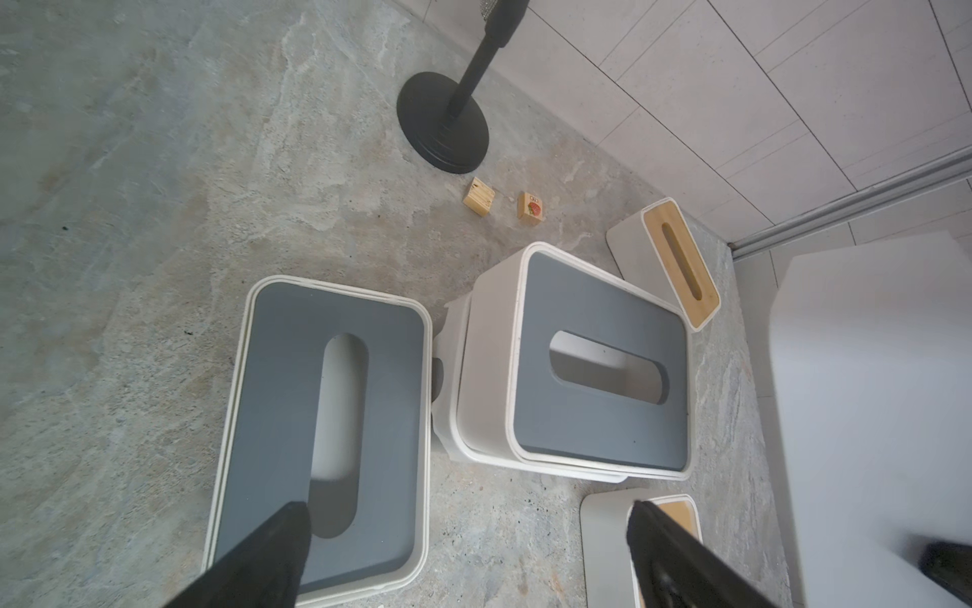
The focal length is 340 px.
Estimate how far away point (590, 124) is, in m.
0.55
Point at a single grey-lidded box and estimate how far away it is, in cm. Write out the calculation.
Location: (284, 401)
Edges: (224, 429), (430, 464)
Apparent size = √((430 - 224)² + (464 - 429)²) = 209 px
Real size ≈ 12.5 cm
Depth = focal length · real size / apparent size = 340 · 12.5 / 209 = 20.3 cm
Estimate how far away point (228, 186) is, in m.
0.27
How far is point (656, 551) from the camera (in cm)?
7.9
